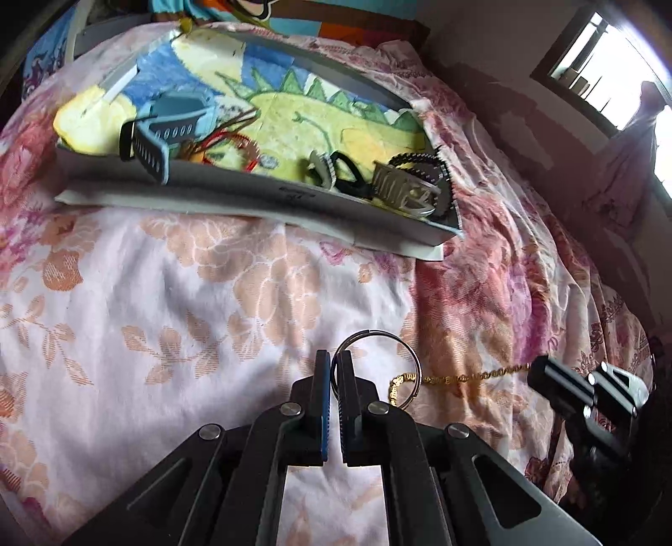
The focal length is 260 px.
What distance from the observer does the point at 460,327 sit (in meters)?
0.189

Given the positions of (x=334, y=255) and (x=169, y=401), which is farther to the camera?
(x=334, y=255)

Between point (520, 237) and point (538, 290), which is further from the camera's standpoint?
point (520, 237)

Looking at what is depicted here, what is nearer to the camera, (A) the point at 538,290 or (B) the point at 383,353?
(B) the point at 383,353

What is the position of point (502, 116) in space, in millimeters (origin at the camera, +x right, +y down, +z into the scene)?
(819, -846, 818)

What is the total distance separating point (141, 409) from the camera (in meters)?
0.083

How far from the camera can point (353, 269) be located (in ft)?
0.603

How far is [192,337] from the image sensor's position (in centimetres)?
10.7

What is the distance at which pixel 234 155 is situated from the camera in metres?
0.165

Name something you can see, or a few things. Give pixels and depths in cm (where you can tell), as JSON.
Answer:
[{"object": "black bead bracelet", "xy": [441, 167]}, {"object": "window", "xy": [609, 72]}, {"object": "gold chain", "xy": [462, 378]}, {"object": "grey tray", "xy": [252, 191], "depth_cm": 14.6}, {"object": "red bracelet", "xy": [229, 143]}, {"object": "blue-grey watch", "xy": [168, 132], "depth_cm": 10.3}]

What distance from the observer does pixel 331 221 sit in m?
0.185

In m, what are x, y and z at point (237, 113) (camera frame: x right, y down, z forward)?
(-0.084, -0.160, 0.179)

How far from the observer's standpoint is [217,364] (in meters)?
0.109

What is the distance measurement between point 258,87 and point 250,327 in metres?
0.251

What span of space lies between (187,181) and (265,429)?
0.457 ft

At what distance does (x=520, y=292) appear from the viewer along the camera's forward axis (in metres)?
0.244

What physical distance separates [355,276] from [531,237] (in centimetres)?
37.3

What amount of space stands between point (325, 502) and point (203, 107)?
0.237 meters
